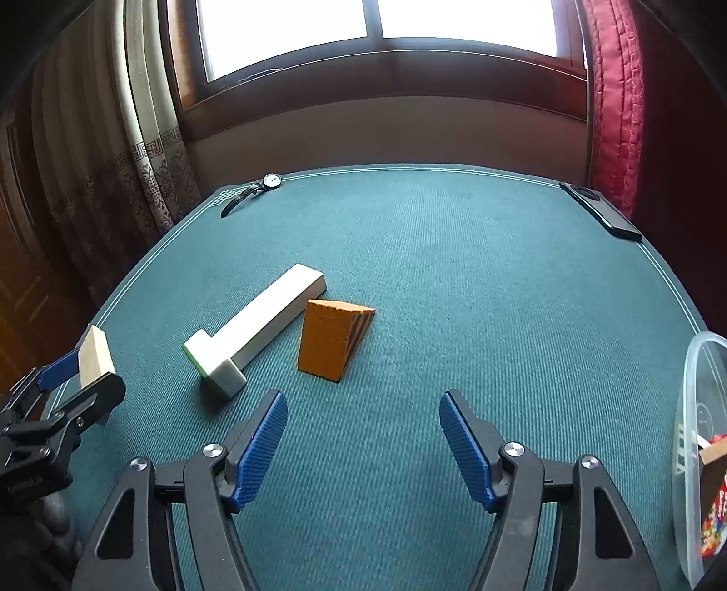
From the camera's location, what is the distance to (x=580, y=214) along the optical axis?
10.98 inches

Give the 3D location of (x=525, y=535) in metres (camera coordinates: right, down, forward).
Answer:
(0.036, 0.048, 0.041)

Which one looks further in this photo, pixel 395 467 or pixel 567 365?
pixel 567 365

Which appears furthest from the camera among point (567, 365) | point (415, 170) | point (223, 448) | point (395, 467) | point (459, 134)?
point (459, 134)

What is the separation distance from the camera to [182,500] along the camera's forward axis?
6.0 centimetres

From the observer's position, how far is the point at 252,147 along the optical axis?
57.7 centimetres

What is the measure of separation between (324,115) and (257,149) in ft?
0.65

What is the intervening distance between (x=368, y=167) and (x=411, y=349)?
14.43 inches

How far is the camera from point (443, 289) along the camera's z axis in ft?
0.66

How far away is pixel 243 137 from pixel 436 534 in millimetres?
803

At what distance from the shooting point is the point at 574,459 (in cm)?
10.5

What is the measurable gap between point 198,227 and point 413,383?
39.3 cm

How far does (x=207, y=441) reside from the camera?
137mm

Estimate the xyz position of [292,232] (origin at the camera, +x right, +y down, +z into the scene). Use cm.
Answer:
(-7.9, -9.6, 28.8)

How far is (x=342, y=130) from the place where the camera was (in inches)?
20.65

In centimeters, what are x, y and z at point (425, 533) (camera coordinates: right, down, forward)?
(2.7, 9.6, 9.8)

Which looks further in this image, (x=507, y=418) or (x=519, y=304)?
(x=519, y=304)

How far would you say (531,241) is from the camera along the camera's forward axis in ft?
0.77

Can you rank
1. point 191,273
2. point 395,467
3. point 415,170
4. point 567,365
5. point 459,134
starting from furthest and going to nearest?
point 459,134
point 415,170
point 191,273
point 567,365
point 395,467

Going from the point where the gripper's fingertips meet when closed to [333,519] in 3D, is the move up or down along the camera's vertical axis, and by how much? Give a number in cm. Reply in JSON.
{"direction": "down", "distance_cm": 5.6}

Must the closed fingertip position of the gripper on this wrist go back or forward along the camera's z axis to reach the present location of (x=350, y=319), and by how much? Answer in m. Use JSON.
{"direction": "forward", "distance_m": 0.025}

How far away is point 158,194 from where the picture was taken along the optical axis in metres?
0.55

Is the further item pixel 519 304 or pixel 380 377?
pixel 519 304

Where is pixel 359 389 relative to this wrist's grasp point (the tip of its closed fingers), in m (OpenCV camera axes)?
(-0.004, 0.002, 0.024)

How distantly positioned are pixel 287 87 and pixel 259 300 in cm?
59.4

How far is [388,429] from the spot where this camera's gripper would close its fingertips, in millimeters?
23

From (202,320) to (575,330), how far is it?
0.29 m
